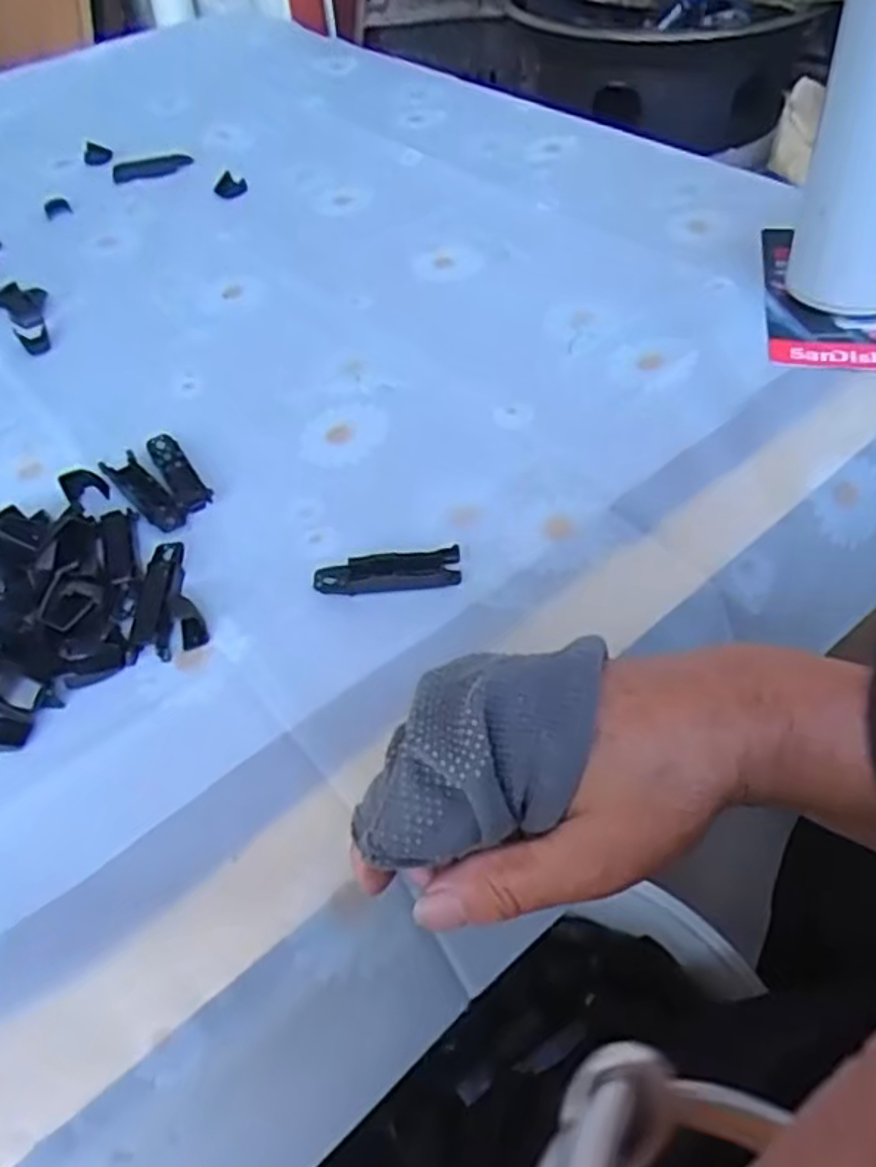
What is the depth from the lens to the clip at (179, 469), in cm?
43.5
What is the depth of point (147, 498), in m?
0.420
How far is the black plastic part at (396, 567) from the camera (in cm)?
37.5
